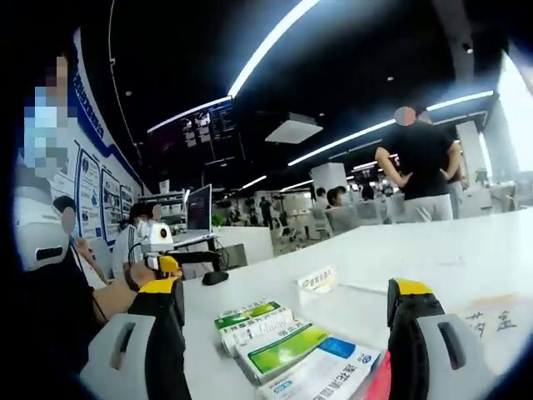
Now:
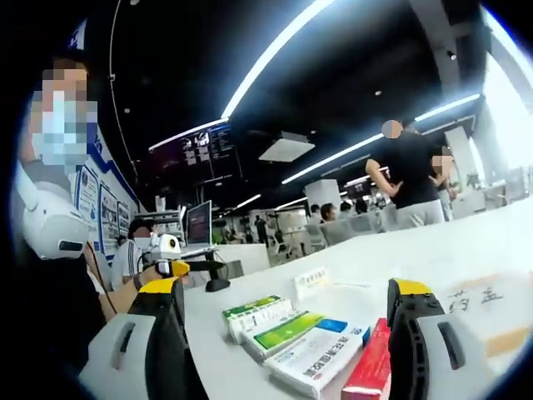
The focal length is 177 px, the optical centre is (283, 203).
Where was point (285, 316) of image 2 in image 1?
[284, 329]
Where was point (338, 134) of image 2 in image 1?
[348, 118]
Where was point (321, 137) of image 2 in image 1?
[329, 119]
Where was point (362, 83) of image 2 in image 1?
[374, 68]
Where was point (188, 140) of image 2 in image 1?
[188, 120]
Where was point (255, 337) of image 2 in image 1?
[249, 356]
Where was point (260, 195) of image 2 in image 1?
[265, 176]
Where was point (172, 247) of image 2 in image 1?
[163, 237]
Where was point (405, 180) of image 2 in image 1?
[415, 171]
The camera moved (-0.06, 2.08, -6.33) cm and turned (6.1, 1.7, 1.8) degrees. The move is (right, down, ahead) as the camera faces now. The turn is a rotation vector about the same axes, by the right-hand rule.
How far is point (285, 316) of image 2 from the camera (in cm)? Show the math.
Same point in image 1: (284, 329)
Lens distortion: too large to triangulate
Depth by eye: about 26.9 cm
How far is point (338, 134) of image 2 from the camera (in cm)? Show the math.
Same point in image 1: (348, 118)
Lens distortion: too large to triangulate
Depth by eye: about 370.5 cm
